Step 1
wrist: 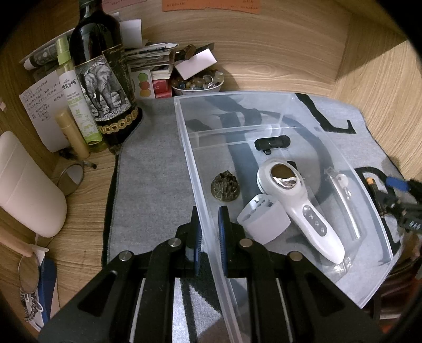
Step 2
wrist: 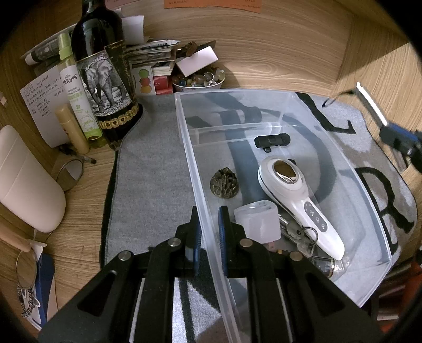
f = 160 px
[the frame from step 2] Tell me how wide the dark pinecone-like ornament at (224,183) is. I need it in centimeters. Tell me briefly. The dark pinecone-like ornament at (224,183) measures 3.2 cm across.
